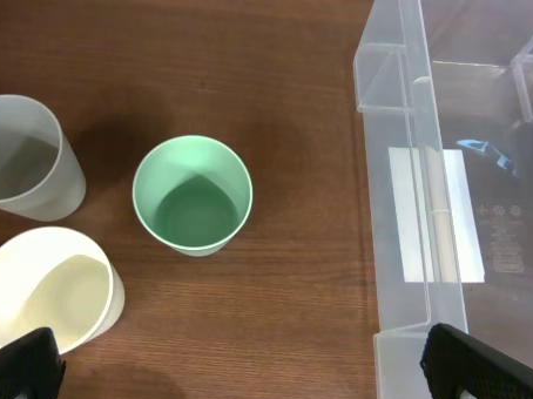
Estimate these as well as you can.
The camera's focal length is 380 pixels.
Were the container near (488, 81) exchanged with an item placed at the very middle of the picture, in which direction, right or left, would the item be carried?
right
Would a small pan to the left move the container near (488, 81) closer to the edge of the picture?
yes
